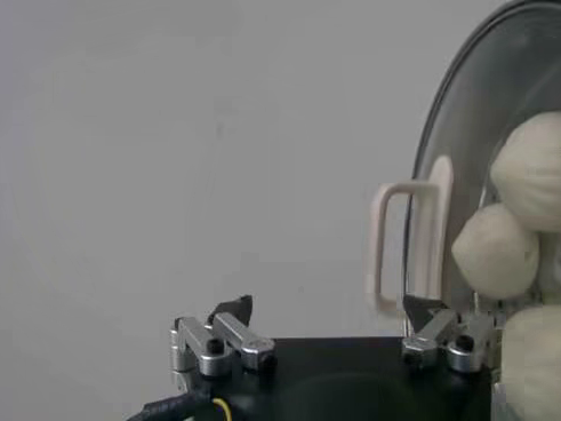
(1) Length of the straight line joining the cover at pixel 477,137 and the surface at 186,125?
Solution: 16.0 inches
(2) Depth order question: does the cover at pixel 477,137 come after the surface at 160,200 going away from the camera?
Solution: nope
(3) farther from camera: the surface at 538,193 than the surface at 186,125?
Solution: nope
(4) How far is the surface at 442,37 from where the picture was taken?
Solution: 20.5 inches
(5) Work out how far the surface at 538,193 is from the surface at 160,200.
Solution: 19.5 inches
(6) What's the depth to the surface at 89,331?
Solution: 23.4 inches
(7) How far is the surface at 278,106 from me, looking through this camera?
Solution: 21.7 inches
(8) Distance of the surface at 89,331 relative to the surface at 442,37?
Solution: 26.9 inches
